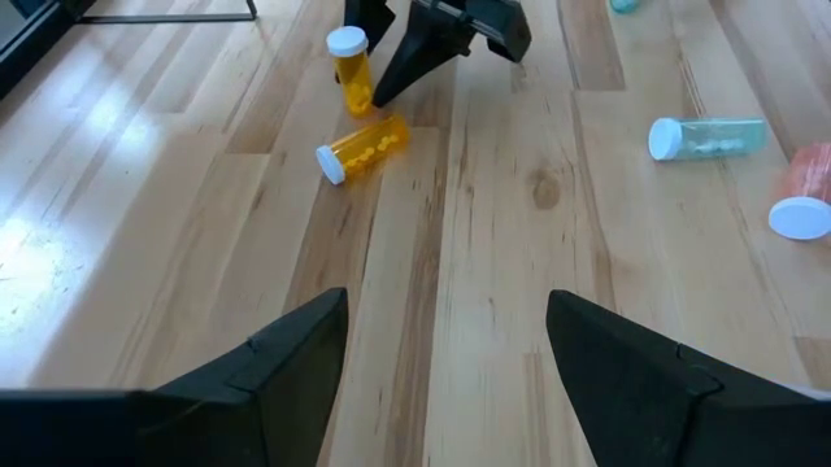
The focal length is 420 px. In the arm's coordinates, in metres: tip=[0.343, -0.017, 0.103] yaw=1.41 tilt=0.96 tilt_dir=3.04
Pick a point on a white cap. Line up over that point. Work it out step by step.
White cap: pixel (800, 213)
Going straight down, the gripper lands at: (461, 413)
Offset right in the picture: about 0.194 m
Offset up in the picture: about 0.096 m
Picture right, in the arm's axes = (cos(yaw), sin(yaw)) = (cos(1.41), sin(1.41)) = (0.160, 0.987)
Picture up, in the arm's axes = (-sin(yaw), cos(yaw)) = (-0.987, 0.160)
Move = offset right * picture right + offset up * picture up = 0.194 * (0.160, 0.987) + 0.096 * (-0.987, 0.160) = (-0.064, 0.207) m
Target = tip + move = (0.343, -0.017) + (-0.064, 0.207) = (0.279, 0.190) m
Distance to move = sqrt((-0.064)^2 + 0.207^2) = 0.217 m
Lined up before the move (within 0.02 m)? 0.217 >= 0.02, so no
